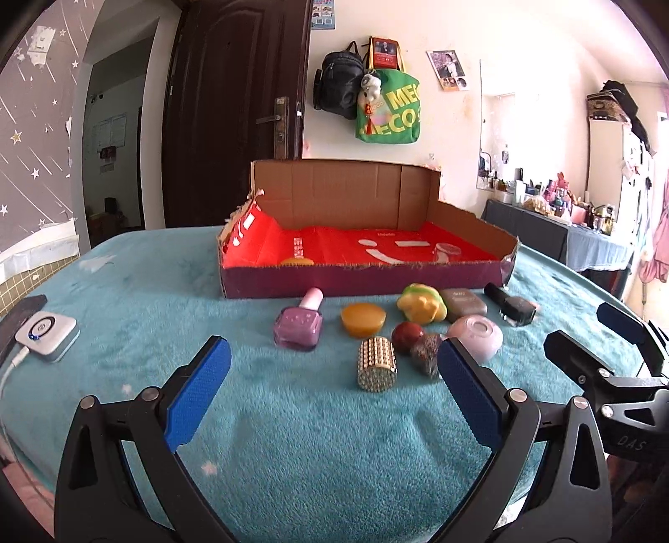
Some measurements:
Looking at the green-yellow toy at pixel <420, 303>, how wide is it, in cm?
3.8 centimetres.
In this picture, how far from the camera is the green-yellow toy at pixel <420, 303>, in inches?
8.2 inches.
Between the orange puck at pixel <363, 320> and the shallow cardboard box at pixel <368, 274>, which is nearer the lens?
The orange puck.
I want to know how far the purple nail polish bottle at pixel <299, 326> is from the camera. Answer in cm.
19.0 centimetres.
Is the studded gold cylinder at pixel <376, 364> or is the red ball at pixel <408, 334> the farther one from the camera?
The red ball.
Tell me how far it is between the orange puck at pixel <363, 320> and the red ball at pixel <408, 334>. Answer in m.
0.040 metres.
